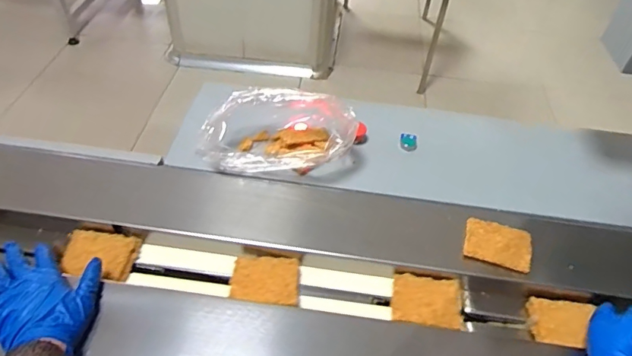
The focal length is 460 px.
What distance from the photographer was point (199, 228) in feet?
2.402

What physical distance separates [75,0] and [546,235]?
2.515 m

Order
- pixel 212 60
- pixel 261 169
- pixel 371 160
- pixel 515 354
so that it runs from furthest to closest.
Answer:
pixel 212 60
pixel 515 354
pixel 371 160
pixel 261 169

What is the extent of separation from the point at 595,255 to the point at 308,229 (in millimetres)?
566

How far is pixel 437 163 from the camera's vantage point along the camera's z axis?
2.762ft

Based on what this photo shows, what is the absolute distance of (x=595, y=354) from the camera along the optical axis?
0.531m

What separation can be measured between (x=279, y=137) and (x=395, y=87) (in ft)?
5.159

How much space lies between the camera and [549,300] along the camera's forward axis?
63.4 cm

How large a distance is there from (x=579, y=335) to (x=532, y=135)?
0.435 m

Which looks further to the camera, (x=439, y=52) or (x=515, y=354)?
(x=439, y=52)

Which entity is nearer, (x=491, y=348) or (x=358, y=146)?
(x=358, y=146)

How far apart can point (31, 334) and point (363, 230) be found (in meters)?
0.441

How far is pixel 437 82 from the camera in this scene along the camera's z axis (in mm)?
2325

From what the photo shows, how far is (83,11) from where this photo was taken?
8.070 ft

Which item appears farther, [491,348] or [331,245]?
[491,348]

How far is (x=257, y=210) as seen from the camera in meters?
0.705

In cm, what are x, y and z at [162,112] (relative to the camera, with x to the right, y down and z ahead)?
(-67.3, -28.9, 203.3)

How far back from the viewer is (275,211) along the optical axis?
2.320 feet

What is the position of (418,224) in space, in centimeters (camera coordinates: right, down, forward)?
(15.4, 6.9, 69.3)

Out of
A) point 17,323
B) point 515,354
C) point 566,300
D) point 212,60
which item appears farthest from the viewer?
point 212,60

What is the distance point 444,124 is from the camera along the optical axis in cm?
90.7

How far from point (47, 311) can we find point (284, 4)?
1812 mm

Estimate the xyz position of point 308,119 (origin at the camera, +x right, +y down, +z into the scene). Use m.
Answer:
(-0.013, -0.109, 0.855)
